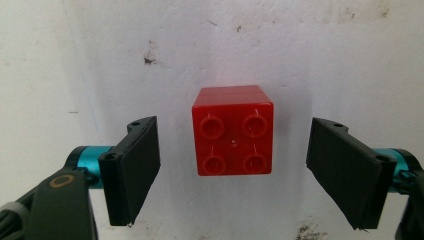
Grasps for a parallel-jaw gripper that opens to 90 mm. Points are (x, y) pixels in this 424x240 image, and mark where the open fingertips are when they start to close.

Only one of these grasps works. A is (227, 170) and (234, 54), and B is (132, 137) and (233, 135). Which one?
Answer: A

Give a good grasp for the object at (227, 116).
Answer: [[176, 118], [282, 116]]

